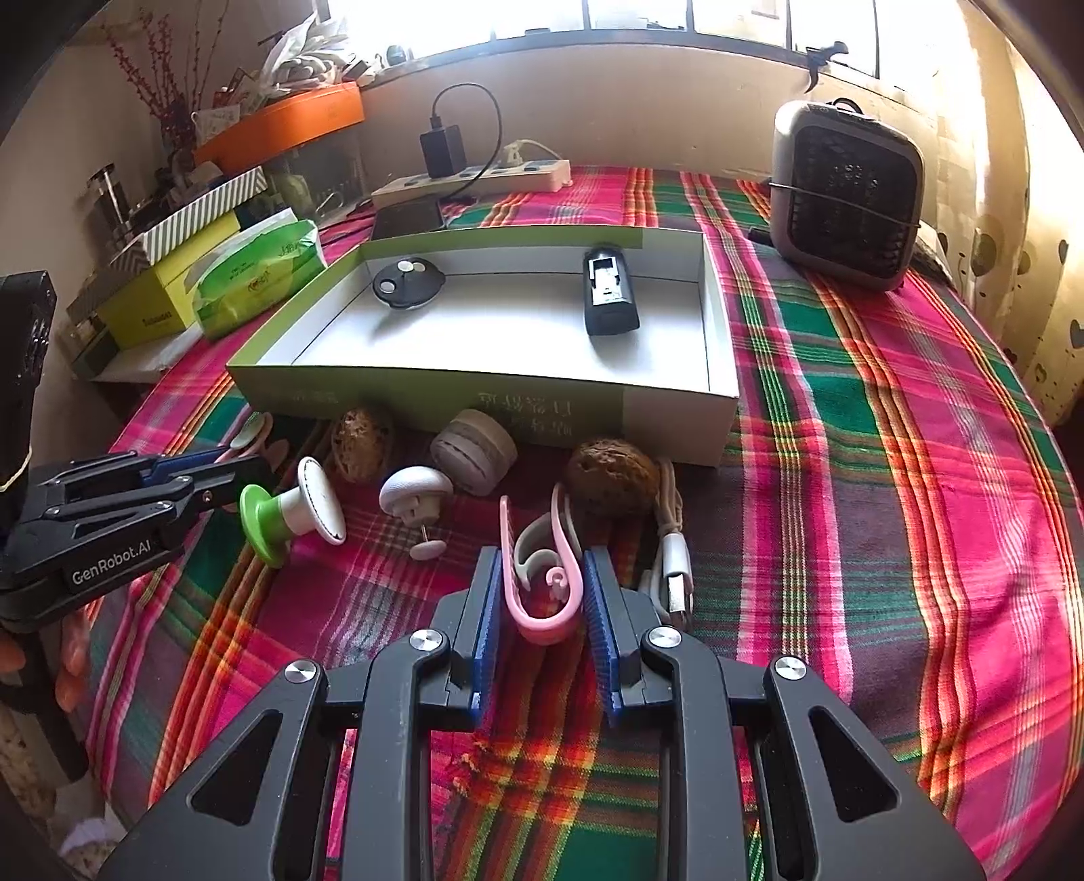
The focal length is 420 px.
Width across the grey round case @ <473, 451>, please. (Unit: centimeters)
2.7 cm, roughly.
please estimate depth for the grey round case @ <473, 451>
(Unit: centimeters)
Its depth is about 13.5 cm.
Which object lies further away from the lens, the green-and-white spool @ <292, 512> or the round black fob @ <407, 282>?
The round black fob is the more distant one.
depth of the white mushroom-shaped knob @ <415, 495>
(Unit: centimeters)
About 13.0 cm from the camera.
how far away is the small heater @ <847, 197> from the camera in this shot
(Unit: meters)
Its depth is about 0.182 m.
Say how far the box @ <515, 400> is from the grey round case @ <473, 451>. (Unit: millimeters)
About 24 mm.
